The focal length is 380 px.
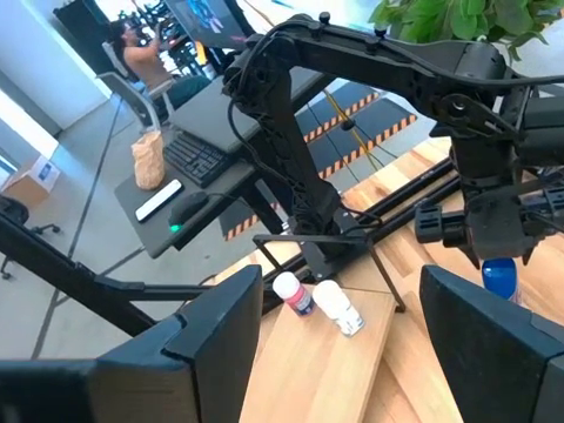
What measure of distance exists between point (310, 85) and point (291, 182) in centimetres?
55.1

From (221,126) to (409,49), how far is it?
34.09 inches

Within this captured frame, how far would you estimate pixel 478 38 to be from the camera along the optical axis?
39.7 cm

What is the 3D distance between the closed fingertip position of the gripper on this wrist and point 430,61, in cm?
31.1

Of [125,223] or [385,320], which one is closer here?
[385,320]

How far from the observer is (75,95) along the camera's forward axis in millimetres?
5670

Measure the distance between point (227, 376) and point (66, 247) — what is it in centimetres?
415.4

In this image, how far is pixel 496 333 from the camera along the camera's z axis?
6.8 centimetres

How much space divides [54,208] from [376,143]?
13.175 feet

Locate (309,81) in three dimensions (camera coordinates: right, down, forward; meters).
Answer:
(0.078, -0.360, 1.056)

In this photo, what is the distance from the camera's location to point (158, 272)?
2.620 metres

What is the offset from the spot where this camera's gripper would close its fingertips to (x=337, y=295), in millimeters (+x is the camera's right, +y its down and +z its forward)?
(59, 97, 414)

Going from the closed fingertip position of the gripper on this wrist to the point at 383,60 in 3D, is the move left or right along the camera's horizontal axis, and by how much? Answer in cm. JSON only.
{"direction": "right", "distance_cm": 8.0}

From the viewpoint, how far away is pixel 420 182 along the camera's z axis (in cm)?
74.0

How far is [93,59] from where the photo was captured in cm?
514.6

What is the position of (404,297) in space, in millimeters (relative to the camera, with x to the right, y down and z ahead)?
(200, 141, 606)

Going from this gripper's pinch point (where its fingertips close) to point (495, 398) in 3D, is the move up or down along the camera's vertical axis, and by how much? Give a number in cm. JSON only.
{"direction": "down", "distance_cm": 1.7}

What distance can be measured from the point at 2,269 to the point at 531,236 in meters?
4.782

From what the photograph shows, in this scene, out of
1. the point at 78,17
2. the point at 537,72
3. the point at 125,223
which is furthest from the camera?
the point at 78,17

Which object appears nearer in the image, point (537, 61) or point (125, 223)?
point (537, 61)

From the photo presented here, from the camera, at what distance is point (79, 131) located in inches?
233.58

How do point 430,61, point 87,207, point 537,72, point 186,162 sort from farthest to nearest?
point 87,207 > point 537,72 > point 186,162 > point 430,61

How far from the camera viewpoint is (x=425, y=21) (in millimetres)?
410

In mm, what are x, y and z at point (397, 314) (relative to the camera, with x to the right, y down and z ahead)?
(185, 164, 593)

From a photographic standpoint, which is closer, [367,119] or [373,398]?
[373,398]

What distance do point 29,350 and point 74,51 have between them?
165.18 inches

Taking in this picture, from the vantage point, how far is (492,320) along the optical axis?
0.070 metres
